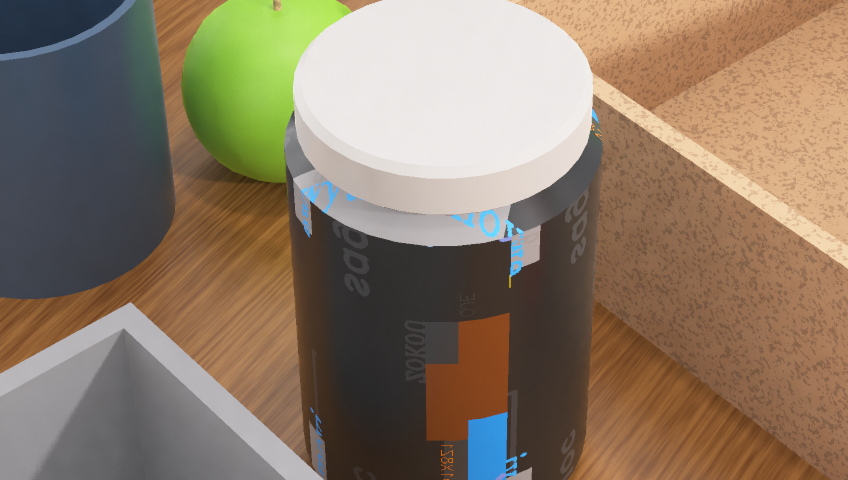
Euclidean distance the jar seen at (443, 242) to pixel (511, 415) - 0.065 metres.
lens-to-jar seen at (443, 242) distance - 0.503 metres.
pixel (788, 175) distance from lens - 0.683 metres.
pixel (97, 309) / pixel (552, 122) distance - 0.196 metres.
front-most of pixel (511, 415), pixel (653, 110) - Pixel (511, 415).
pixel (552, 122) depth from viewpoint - 0.505 metres.
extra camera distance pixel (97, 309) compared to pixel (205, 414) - 0.128 metres.
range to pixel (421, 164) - 0.494 metres.
